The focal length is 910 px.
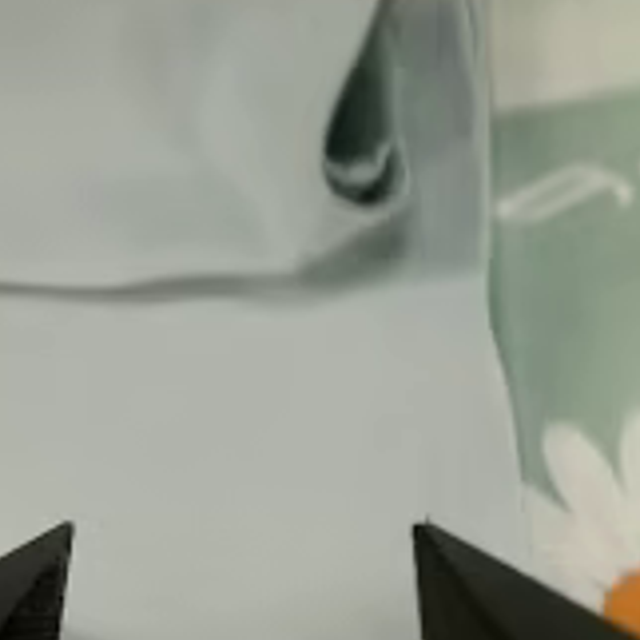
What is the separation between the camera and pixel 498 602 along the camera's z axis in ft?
0.502

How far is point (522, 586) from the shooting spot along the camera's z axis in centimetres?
16.0

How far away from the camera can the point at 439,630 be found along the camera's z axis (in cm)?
17.8

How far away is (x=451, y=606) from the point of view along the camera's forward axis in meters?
0.172

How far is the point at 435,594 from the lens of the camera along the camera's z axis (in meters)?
0.180

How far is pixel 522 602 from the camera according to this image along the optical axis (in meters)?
0.152

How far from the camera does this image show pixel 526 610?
0.149 metres
